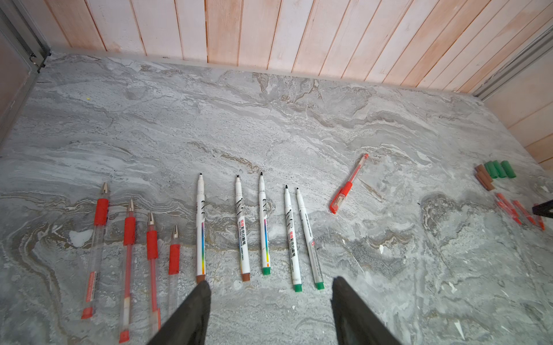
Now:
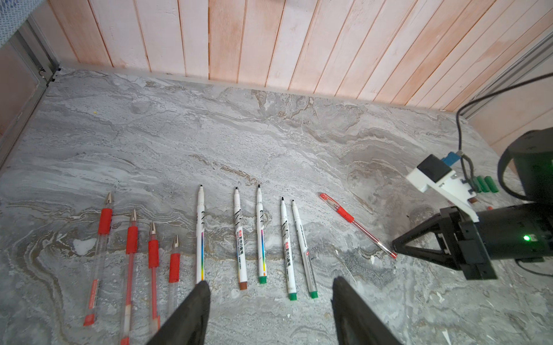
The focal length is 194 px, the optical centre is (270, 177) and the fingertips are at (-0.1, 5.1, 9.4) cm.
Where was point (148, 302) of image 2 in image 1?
[147, 294]
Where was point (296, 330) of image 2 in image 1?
[301, 321]
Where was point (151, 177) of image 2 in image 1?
[148, 166]
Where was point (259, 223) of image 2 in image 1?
[261, 212]
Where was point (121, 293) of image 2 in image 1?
[119, 285]
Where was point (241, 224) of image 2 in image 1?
[243, 213]
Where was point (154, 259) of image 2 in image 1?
[153, 251]
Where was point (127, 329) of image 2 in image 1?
[126, 322]
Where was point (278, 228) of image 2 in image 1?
[282, 217]
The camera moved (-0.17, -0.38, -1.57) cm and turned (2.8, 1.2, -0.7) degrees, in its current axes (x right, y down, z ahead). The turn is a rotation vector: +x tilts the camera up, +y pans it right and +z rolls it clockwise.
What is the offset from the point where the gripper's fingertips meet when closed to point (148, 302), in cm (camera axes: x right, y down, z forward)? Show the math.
Match in image 1: (147, 294)
Lens distortion: small
With the camera's turn undone = (147, 294) rotated by (-2.8, -1.2, 0.7) degrees = (136, 307)
Disparity in x = 136 − 148 = -12 px
Pixels from centre = 136 − 270 = -134 px
Depth = (focal length × move right − pixels from centre × move ahead) / disparity = (194 × (-0.17) − (-134) × (-1.57)) / (-12) = (-32.98 − 210.38) / (-12) = -243.36 / (-12) = 20.3 cm
Right of the camera ≈ -12.9 cm
Down from the camera ≈ 12.2 cm
Offset = (right, down, depth) − fingertips = (-12.9, 12.2, 20.3) − (-0.1, 5.1, 9.4) = (-12.8, 7.1, 10.9) cm
Would the fingertips close on that exact spot? no
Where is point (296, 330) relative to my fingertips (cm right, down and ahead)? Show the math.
Match in image 1: (301, 321)
Lens distortion: small
With the camera's turn undone = (301, 321) rotated by (-2.8, -1.2, 0.7) degrees = (296, 336)
Disparity in y = 336 − 330 = 6 px, too small to triangulate
Estimated depth ≈ 23.3 cm
Right of the camera ≈ 3.1 cm
Down from the camera ≈ 17.1 cm
Offset = (right, down, depth) − fingertips = (3.1, 17.1, 23.3) − (-0.1, 5.1, 9.4) = (3.2, 12.0, 13.9) cm
Would the fingertips close on that exact spot? no
